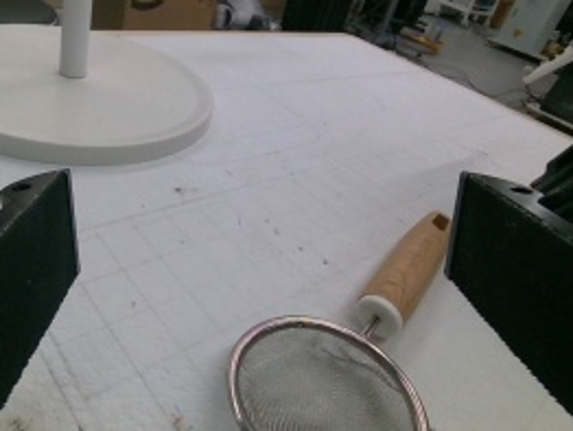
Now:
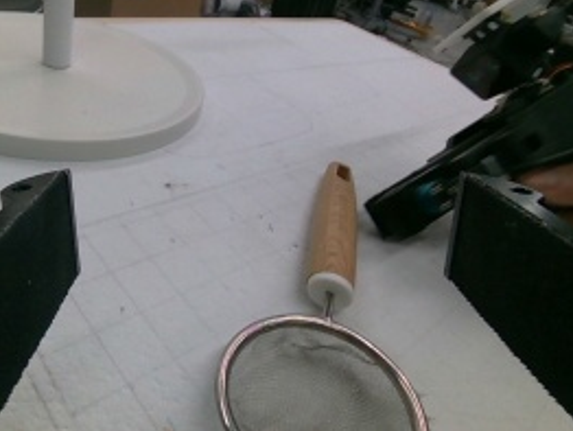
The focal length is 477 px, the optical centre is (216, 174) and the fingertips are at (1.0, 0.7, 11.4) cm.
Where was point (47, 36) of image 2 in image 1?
[64, 47]
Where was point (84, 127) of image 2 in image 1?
[99, 134]
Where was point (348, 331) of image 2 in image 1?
[354, 331]
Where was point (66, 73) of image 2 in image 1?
[82, 82]
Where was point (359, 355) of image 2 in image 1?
[364, 356]
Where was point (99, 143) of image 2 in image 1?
[113, 149]
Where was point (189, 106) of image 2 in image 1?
[199, 115]
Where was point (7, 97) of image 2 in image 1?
[27, 104]
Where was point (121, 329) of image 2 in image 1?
[132, 322]
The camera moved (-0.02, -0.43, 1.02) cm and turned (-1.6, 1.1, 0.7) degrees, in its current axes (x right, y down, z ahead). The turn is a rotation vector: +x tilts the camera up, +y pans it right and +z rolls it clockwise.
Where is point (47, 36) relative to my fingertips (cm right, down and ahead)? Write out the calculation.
Match in image 1: (64, 47)
Lens distortion: small
Corrected for the turn = (64, 47) rotated by (1.6, -1.1, -0.7) degrees = (51, 34)
Shift in x = 51 - 47 = 4 px, too small to triangulate
Depth by eye ≈ 31.3 cm
Right of the camera ≈ -11.2 cm
Down from the camera ≈ -9.2 cm
From the fingertips = (right, down, depth) - fingertips = (-11.2, -9.2, 31.3) - (1.0, 0.7, 11.4) = (-12.2, -9.9, 19.9) cm
Between the fingers? no
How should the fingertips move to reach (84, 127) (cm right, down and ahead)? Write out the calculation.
Match in image 1: (99, 134)
Lens distortion: small
Corrected for the turn = (99, 134) rotated by (1.6, -1.1, -0.7) degrees = (88, 122)
Shift in y = 122 - 127 = -5 px, too small to triangulate
Depth by eye ≈ 26.9 cm
Right of the camera = (x - centre x) · depth / focal length = (84 - 216) · 26.9 / 477 = -7.4 cm
Down from the camera = (y - centre y) · depth / focal length = (127 - 174) · 26.9 / 477 = -2.7 cm
From the fingertips = (right, down, depth) - fingertips = (-7.4, -2.7, 26.9) - (1.0, 0.7, 11.4) = (-8.4, -3.4, 15.5) cm
Between the fingers? no
